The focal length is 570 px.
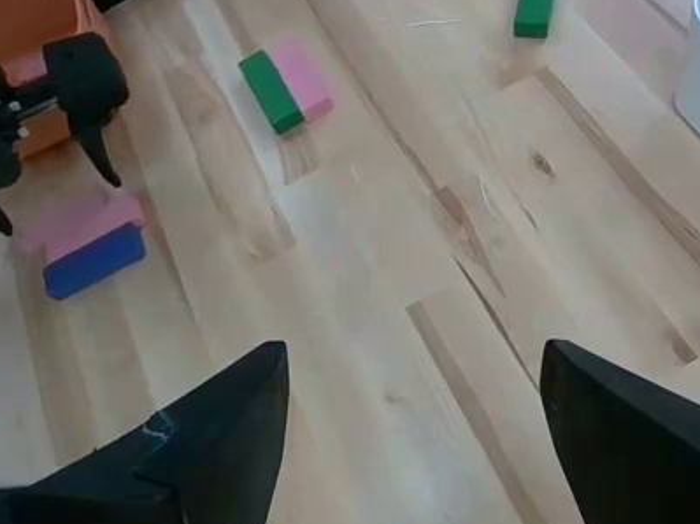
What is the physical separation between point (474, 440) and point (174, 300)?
22.7 centimetres

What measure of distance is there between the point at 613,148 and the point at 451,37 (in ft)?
0.50

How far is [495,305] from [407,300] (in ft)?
0.18

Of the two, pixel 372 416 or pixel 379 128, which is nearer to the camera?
pixel 372 416

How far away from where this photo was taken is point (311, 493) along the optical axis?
13.16 inches

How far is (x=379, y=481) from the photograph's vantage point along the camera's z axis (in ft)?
1.07

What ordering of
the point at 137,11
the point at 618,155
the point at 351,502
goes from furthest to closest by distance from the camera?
the point at 137,11 > the point at 618,155 > the point at 351,502

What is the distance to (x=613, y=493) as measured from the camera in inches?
3.16

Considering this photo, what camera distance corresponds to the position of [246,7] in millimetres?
509

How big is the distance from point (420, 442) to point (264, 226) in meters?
0.19

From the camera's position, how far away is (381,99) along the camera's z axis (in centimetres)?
43.4

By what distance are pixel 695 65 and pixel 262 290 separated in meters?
0.30

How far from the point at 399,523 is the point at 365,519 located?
1.9 centimetres

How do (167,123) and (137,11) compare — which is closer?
(167,123)

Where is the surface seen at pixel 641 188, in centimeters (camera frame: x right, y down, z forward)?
(18.6, -4.7, 35.6)

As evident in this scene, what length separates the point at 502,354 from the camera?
13.29 inches

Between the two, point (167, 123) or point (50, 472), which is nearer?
point (50, 472)

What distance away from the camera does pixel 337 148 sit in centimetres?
42.6

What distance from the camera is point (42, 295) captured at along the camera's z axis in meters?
0.44

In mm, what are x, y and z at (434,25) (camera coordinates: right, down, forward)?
(67, -186, 449)

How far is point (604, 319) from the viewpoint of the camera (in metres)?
0.33

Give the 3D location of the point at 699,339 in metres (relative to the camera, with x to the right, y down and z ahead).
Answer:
(0.198, 0.044, 0.313)

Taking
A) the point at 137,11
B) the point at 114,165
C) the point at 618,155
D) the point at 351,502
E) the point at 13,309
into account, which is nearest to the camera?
the point at 351,502
